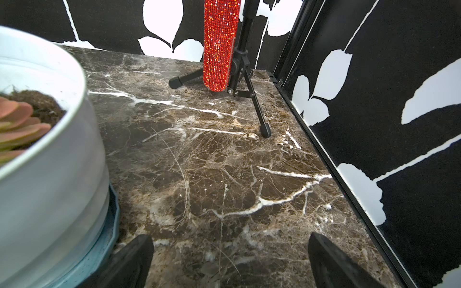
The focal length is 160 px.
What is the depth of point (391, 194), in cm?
24.5
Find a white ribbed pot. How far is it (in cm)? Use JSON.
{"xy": [55, 181], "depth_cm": 6.5}
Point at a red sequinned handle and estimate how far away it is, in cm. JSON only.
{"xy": [221, 10], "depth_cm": 16.4}
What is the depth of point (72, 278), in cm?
11.3
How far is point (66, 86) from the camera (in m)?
0.103
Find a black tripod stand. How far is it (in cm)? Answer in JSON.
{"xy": [240, 70], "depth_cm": 25.9}
